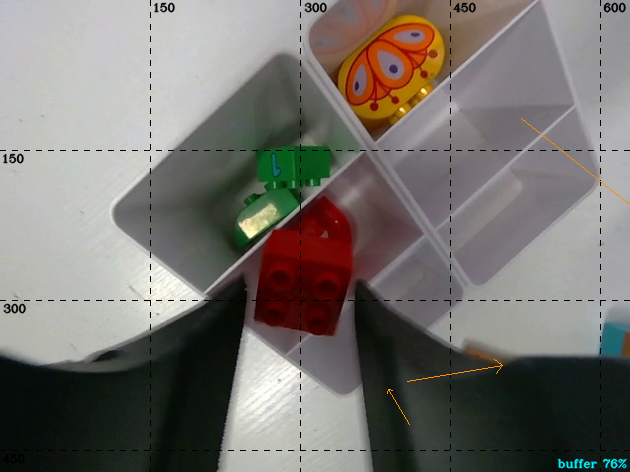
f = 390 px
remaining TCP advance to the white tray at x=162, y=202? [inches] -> 1.7 inches
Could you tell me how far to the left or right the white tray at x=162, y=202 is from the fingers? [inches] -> Left by 2.5 inches
